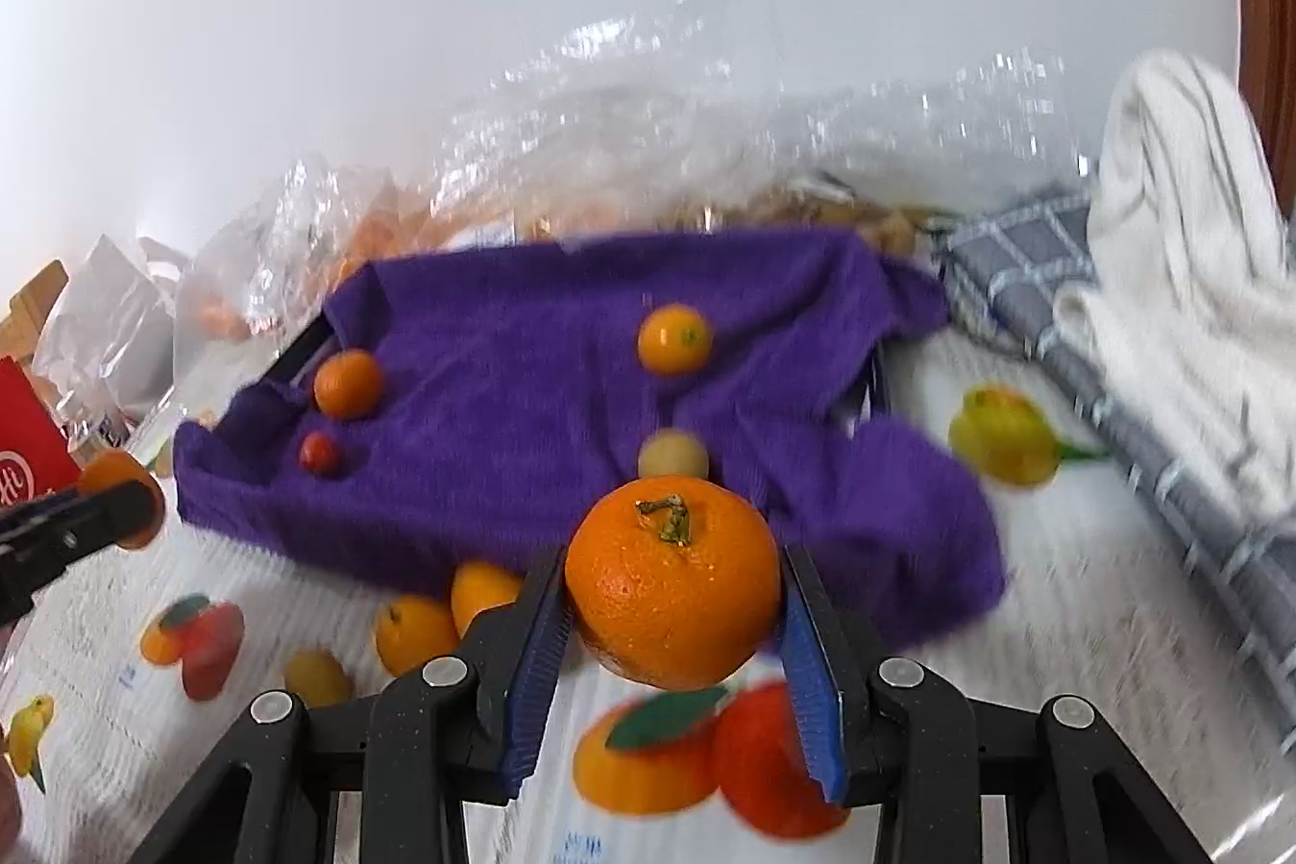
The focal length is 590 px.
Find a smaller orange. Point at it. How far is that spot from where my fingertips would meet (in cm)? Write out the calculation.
Where the fingertips would meet: pixel (677, 572), depth ~ 12.9 cm
Smaller orange: pixel (673, 342), depth ~ 25.6 cm
Ahead = object depth - fingertip depth = 25.6 - 12.9 = 12.7 cm
Right of the fingertips ~ 0.0 cm
Down from the fingertips ~ -6.5 cm
Total distance = sqrt(ahead**2 + right**2 + down**2) = sqrt(12.7**2 + 0.0**2 + (-6.5)**2) = 14.3 cm
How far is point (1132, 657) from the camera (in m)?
0.14
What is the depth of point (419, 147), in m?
0.42
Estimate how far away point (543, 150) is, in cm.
35.8
